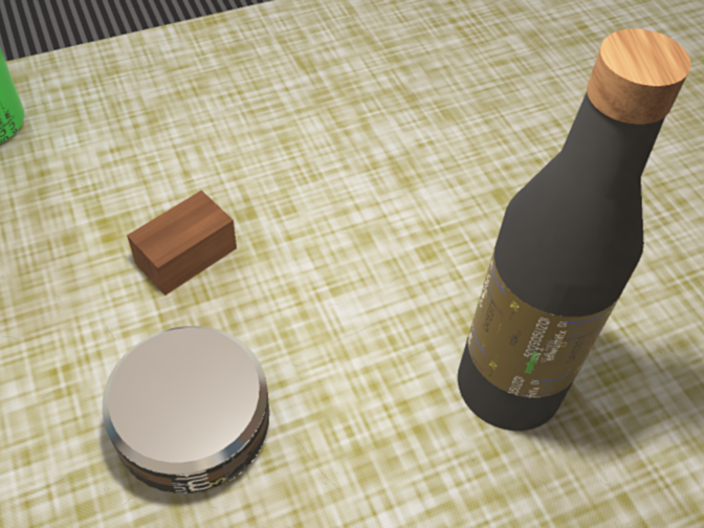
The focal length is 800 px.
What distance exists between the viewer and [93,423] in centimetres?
43.1

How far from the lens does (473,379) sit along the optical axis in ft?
1.40

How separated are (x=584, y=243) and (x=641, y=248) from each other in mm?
35

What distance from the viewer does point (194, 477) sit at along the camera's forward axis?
39.0 centimetres

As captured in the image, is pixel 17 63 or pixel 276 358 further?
pixel 17 63

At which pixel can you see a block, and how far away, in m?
[182, 242], 0.472 m

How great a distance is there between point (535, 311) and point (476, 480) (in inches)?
4.65

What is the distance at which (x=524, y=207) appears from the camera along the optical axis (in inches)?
13.14

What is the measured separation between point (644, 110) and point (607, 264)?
7.4 centimetres

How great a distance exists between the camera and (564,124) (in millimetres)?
589

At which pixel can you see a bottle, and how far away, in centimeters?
(570, 239), 31.9 centimeters

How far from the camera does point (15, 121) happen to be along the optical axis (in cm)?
54.9

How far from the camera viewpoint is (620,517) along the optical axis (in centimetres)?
41.3

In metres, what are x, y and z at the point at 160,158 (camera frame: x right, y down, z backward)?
(-0.134, -0.074, -0.552)

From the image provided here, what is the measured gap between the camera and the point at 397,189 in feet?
1.78

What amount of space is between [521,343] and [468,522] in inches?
4.07

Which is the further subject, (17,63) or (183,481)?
(17,63)

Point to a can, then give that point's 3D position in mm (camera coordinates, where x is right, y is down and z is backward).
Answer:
(187, 409), at (-84, 74, -401)

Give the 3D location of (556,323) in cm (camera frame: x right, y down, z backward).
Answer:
(9.0, 2.6, -35.2)

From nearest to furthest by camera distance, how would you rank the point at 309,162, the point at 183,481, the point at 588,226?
the point at 588,226 < the point at 183,481 < the point at 309,162
